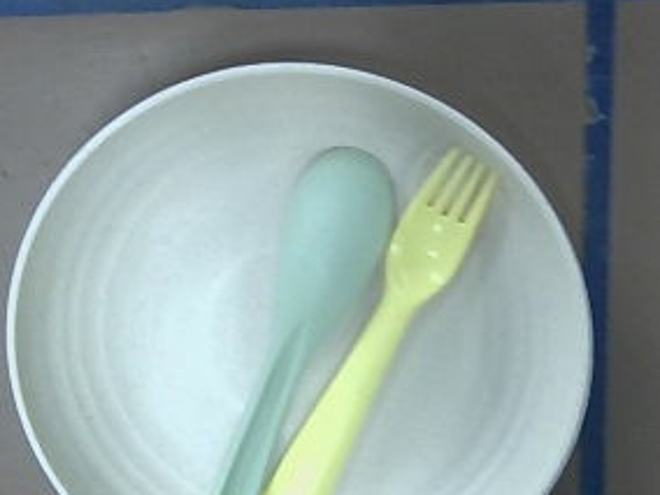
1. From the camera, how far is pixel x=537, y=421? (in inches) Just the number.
15.4
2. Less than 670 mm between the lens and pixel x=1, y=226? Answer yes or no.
yes
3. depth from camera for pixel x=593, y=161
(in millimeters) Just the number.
377
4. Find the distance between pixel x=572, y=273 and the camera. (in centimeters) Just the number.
36.5
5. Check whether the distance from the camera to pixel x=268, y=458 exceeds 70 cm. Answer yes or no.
no
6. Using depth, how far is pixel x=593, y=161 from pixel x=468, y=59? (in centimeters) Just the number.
5.7
